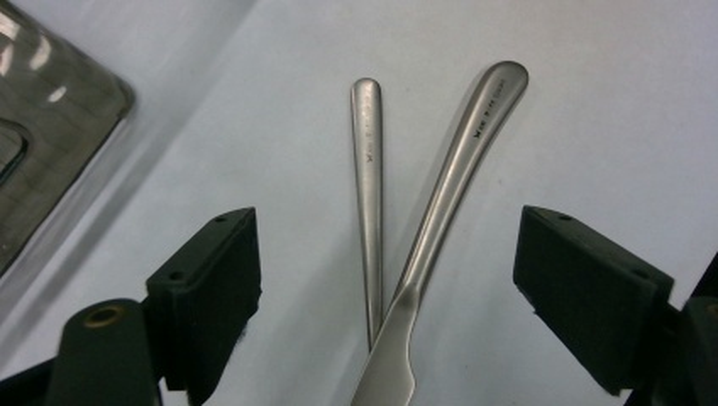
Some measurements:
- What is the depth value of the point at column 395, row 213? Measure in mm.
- Roughly 156 millimeters.
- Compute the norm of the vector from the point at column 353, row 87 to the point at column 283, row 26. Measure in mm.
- Just about 44 millimeters.
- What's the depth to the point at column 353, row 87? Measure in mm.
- The point at column 353, row 87 sits about 163 millimeters away.
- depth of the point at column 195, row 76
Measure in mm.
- The depth is 166 millimeters.
